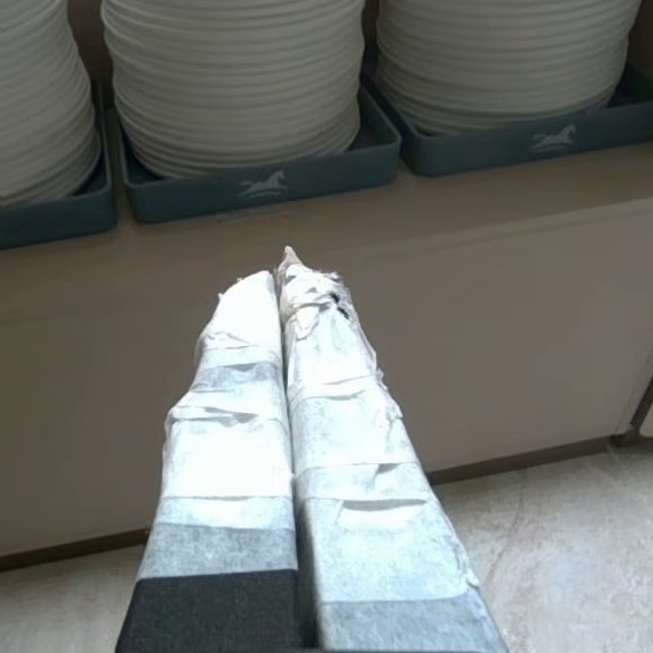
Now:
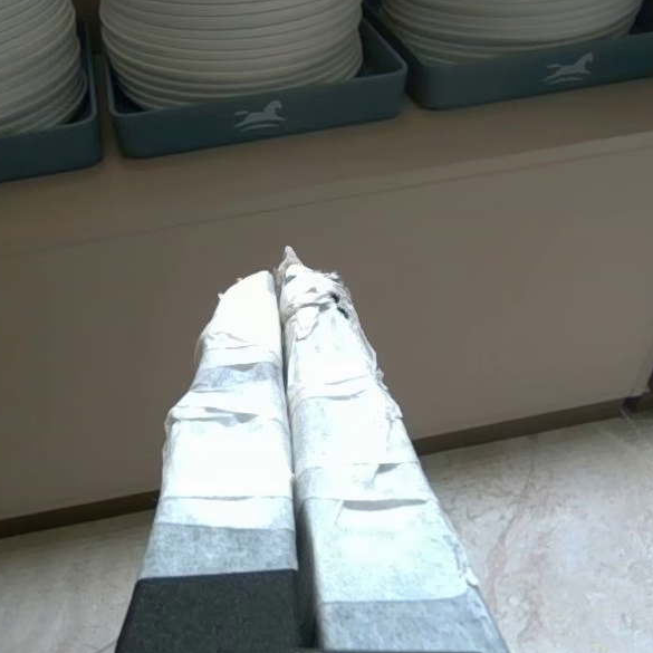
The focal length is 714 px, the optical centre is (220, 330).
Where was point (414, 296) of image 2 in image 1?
[408, 349]
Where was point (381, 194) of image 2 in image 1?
[376, 261]
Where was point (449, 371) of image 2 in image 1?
[441, 414]
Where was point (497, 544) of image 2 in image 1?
[486, 579]
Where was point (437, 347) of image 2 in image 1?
[429, 393]
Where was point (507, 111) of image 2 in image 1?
[495, 178]
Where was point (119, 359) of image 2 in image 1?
[132, 408]
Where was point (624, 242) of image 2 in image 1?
[605, 298]
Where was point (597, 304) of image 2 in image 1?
[581, 353]
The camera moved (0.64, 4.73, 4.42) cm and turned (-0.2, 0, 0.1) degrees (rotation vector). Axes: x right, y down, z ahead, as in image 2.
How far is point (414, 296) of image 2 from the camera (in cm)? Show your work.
In image 1: (408, 349)
Lens distortion: small
Without the rotation = (408, 349) rotated by (0.2, 0, -0.1) degrees = (408, 346)
Shift in y = 346 - 296 = 50 px
Pixels from centre = 346 - 330 = 16 px
Depth = (focal length × move down - pixels from centre × move ahead) / shift = (714 × 4.73 - 16 × 4.42) / 50 = (3377.22 - 70.72) / 50 = 3306.5 / 50 = 66.1 cm
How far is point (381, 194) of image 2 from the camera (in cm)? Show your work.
In image 1: (376, 261)
Lens distortion: small
Without the rotation = (376, 261) rotated by (0.2, 0, -0.1) degrees = (376, 258)
Shift in y = 258 - 194 = 64 px
Pixels from centre = 258 - 330 = -72 px
Depth = (focal length × move down - pixels from centre × move ahead) / shift = (714 × 4.73 - (-72) × 4.42) / 64 = (3377.22 - (-318.24)) / 64 = 3695.46 / 64 = 57.7 cm
